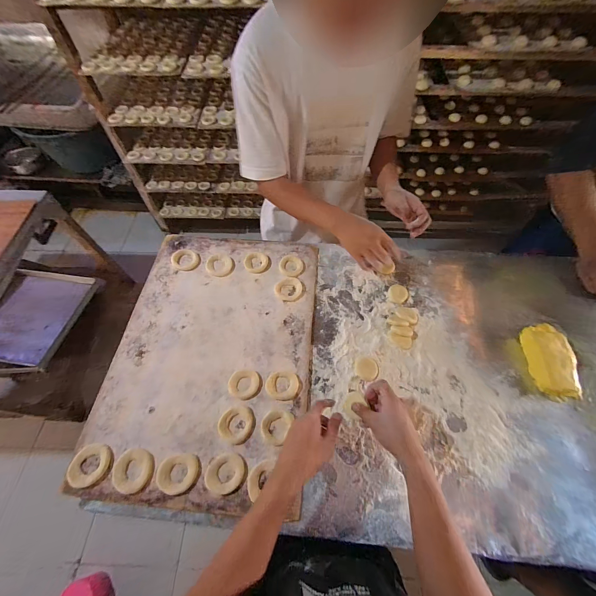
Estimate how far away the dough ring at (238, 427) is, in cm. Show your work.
Edges: (236, 406), (236, 445)
True span ≈ 7.6 cm
Span in pixels = 445 − 406 = 39 px
Focal length ≈ 280 px
Depth = focal length × true span ÷ span in pixels = 280 × 7.6 ÷ 39 = 54.6 cm
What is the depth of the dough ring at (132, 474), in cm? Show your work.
Edges: (133, 448), (133, 494)
True span ≈ 8.3 cm
Span in pixels = 494 − 448 = 46 px
Depth = focal length × true span ÷ span in pixels = 280 × 8.3 ÷ 46 = 50.5 cm
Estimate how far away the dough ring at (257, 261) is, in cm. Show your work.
Edges: (243, 263), (270, 263)
True span ≈ 7.0 cm
Span in pixels = 270 − 243 = 27 px
Depth = focal length × true span ÷ span in pixels = 280 × 7.0 ÷ 27 = 72.6 cm
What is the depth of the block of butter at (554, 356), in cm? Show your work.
Edges: (540, 323), (563, 399)
True span ≈ 16.7 cm
Span in pixels = √((563 − 540)² + (399 − 323)²) = 79 px
Depth = focal length × true span ÷ span in pixels = 280 × 16.7 ÷ 79 = 59.2 cm
